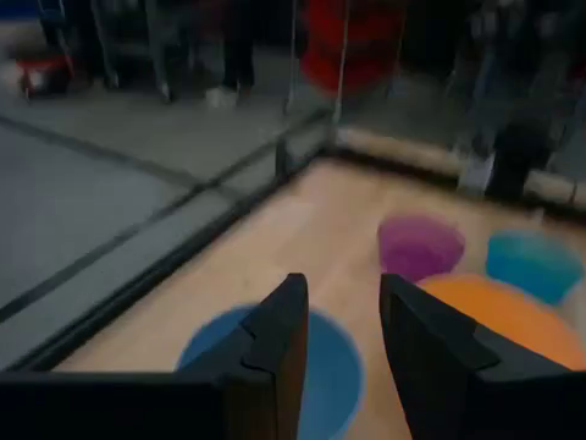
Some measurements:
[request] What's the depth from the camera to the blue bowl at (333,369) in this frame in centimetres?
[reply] 35.5
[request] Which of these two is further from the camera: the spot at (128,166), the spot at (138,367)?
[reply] spot at (128,166)
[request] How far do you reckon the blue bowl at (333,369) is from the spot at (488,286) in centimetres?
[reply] 19.7
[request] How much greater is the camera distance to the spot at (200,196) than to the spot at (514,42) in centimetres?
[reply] 177.0
